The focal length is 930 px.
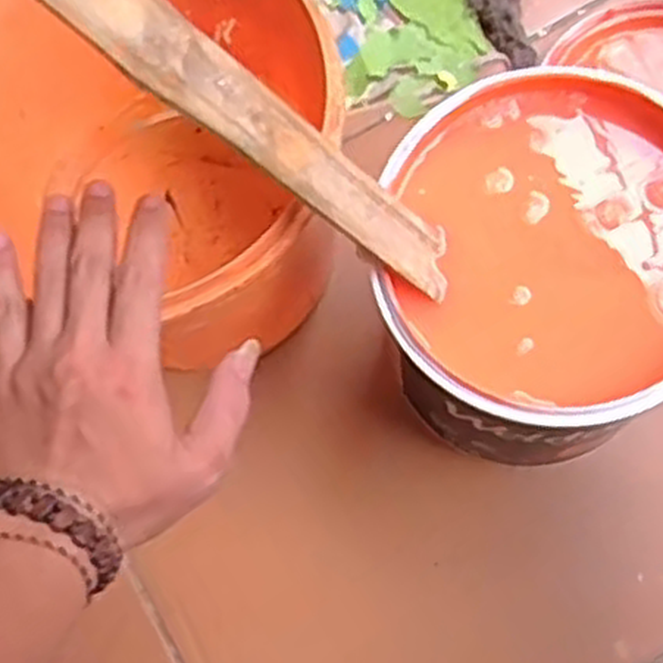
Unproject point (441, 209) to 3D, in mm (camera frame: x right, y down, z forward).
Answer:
(55, -61, 467)

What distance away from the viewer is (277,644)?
0.585 m

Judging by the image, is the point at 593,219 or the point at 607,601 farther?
the point at 607,601

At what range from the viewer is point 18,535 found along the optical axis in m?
0.345

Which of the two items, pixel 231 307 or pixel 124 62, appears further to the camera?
pixel 231 307

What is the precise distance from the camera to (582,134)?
0.466 m

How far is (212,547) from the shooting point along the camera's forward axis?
0.596 meters

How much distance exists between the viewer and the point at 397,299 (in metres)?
0.453

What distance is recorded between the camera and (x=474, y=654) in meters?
0.580

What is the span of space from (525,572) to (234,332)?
0.237m

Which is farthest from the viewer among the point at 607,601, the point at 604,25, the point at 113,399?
the point at 604,25

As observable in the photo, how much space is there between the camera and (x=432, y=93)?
0.659m

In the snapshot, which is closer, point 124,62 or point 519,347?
point 124,62

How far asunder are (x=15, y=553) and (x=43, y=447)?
1.96 inches

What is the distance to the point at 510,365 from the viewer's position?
440 millimetres

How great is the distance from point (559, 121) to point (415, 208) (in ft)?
0.283

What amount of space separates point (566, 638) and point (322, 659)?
0.153 metres

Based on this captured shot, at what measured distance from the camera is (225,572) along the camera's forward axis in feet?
1.947

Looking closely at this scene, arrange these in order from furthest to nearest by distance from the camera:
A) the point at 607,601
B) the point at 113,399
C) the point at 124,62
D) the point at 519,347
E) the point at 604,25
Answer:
the point at 604,25
the point at 607,601
the point at 519,347
the point at 113,399
the point at 124,62

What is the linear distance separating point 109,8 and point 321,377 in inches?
12.47

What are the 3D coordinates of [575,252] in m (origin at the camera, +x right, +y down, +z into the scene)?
(0.121, -0.039, 0.458)

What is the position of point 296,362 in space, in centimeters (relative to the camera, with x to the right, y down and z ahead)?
(-2.2, 2.0, 60.4)

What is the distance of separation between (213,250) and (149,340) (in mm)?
269
